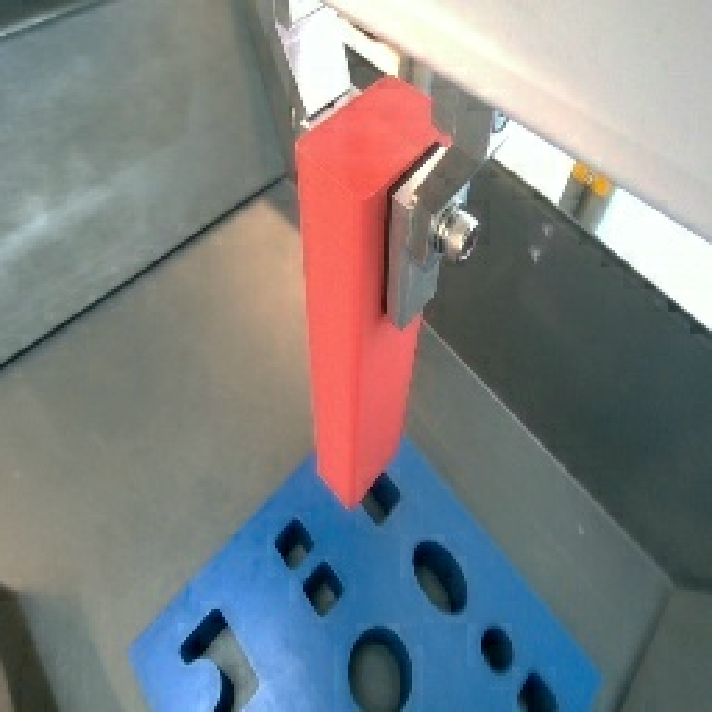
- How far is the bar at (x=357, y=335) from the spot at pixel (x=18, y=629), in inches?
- ~13.6 in.
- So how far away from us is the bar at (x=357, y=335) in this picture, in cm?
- ~14.1 cm.
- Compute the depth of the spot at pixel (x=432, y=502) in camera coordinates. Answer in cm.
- ~34.2 cm.
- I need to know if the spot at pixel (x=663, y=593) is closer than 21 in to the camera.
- Yes.
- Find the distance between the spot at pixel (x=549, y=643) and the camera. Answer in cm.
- ~30.2 cm.
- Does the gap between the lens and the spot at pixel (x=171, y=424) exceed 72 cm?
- No.
